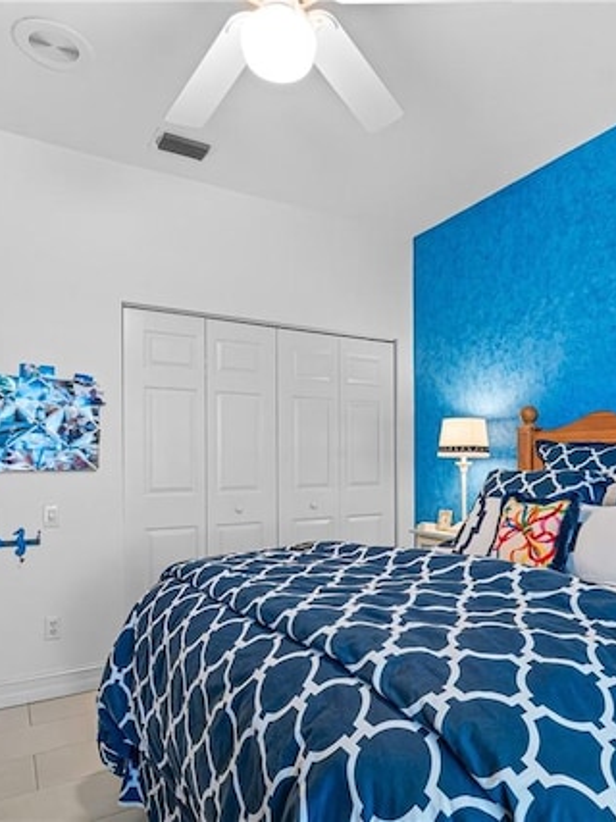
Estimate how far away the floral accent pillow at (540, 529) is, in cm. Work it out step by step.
Edges: (495, 533), (573, 533)
Real size ≈ 27.8 cm
Size in the image = 573 - 495 = 78 px
Focal length ≈ 640 px
Distance = focal length × real size / size in the image = 640 × 27.8 / 78 = 228.1 cm
